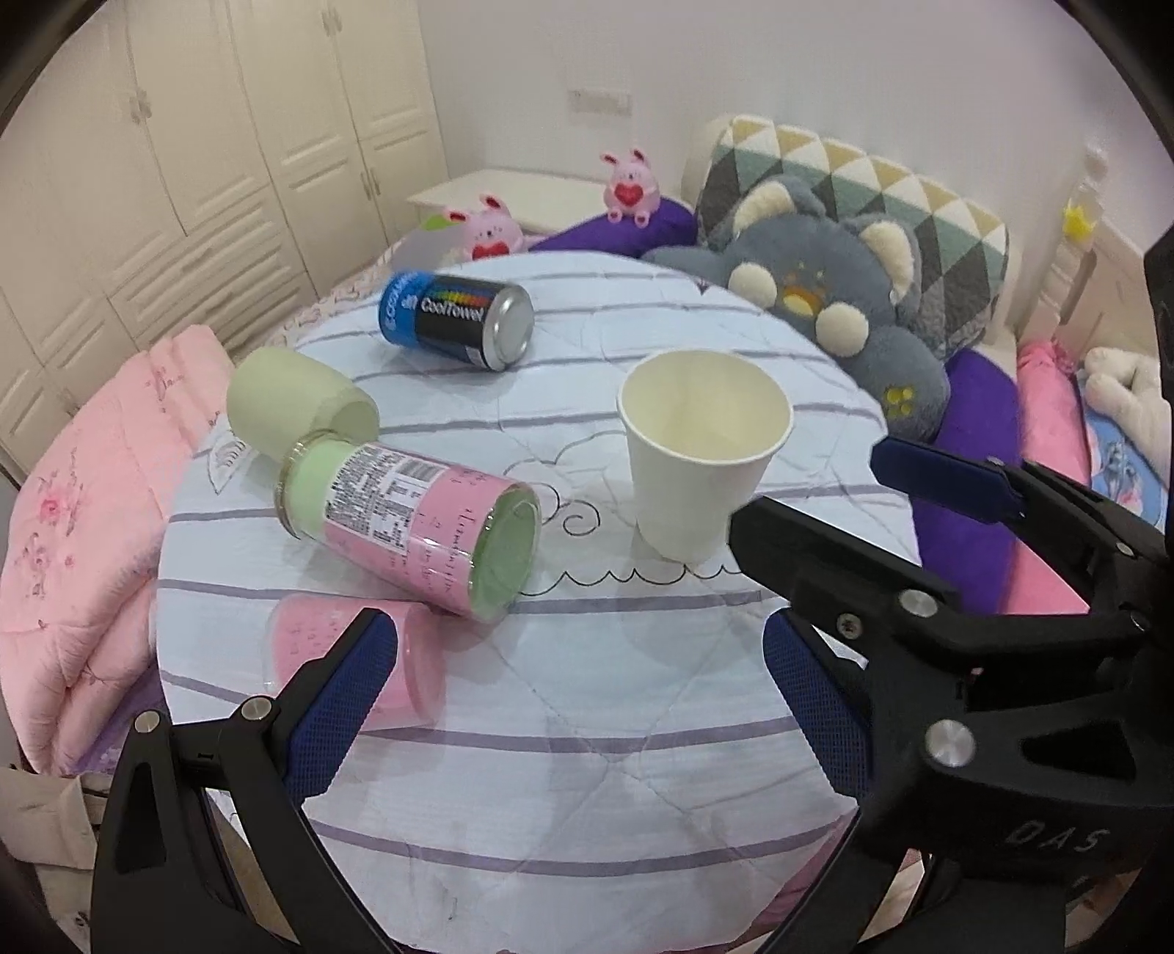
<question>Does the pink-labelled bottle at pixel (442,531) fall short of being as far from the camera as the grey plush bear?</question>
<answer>yes</answer>
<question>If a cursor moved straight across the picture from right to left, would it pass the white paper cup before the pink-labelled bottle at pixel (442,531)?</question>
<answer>yes</answer>
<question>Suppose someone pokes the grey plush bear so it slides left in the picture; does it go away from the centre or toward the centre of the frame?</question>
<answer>toward the centre</answer>
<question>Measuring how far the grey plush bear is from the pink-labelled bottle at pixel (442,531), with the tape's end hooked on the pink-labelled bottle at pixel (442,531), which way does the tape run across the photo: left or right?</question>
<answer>right</answer>
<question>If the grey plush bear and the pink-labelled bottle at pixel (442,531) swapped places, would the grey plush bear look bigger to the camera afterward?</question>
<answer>yes</answer>
